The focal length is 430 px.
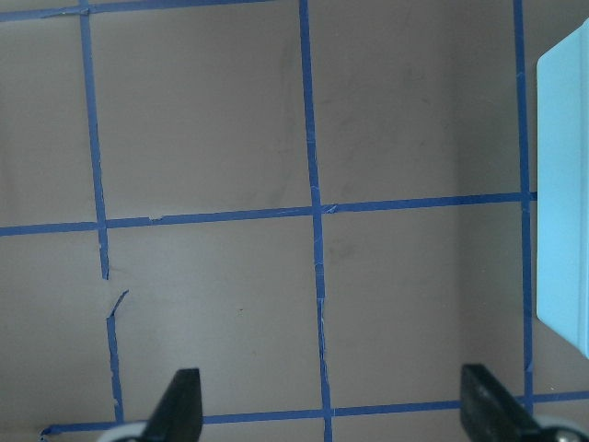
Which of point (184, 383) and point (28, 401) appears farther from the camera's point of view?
point (28, 401)

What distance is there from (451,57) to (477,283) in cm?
25.7

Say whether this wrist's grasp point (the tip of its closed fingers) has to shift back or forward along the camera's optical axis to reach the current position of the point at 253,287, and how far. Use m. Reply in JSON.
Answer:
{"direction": "forward", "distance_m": 0.333}

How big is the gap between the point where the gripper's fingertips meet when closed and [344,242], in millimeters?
333

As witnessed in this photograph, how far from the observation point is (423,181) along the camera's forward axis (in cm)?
48.3

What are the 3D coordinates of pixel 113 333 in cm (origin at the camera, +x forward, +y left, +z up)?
(49.6, 21.8, -13.5)

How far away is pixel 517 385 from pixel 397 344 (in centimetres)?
15.2

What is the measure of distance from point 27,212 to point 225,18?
314mm

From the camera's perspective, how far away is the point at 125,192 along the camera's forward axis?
48.4 cm

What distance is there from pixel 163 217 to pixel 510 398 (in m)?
0.428

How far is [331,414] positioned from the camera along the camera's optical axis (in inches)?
19.83

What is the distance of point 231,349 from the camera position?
19.60 inches

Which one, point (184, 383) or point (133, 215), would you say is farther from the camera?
point (133, 215)

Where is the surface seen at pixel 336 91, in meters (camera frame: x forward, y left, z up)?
(0.475, -0.041, 0.141)

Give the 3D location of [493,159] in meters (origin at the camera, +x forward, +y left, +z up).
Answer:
(0.480, -0.219, 0.066)

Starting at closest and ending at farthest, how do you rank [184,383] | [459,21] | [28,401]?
[184,383] → [459,21] → [28,401]

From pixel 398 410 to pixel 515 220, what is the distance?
260mm

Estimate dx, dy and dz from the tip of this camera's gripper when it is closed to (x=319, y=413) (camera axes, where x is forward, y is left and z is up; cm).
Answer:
(34.4, -1.3, -17.2)

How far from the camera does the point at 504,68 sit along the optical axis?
0.473 meters

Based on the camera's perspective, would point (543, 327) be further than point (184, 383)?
Yes

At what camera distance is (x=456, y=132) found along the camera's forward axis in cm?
47.8

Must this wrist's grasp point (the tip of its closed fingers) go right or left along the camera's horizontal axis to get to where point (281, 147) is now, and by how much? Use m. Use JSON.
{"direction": "left", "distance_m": 0.032}

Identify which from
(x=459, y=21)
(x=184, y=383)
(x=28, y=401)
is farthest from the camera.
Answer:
(x=28, y=401)

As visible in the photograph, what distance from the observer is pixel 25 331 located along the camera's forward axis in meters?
0.496

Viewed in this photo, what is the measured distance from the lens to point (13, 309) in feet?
1.622

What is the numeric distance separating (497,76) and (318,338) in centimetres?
35.9

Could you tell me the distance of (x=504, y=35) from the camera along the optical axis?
0.470 m
